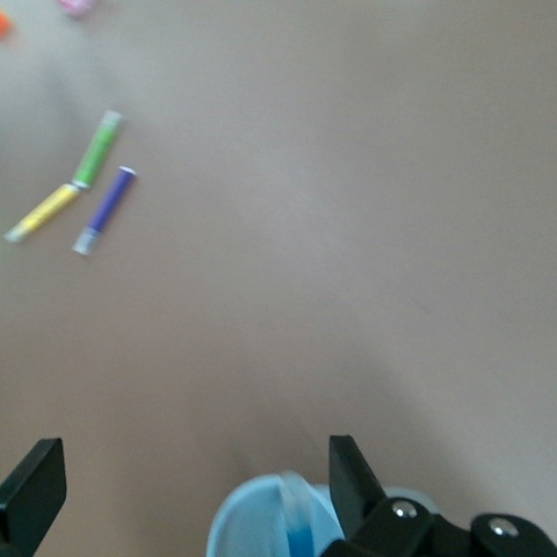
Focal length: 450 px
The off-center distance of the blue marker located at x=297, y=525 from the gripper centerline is 5.4 cm to the right.
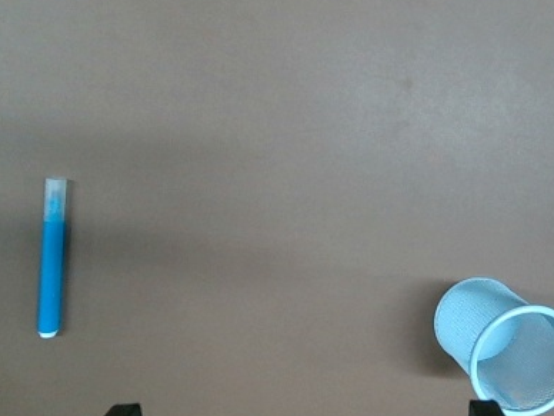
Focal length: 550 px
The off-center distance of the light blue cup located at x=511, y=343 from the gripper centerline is 17.1 cm to the right.
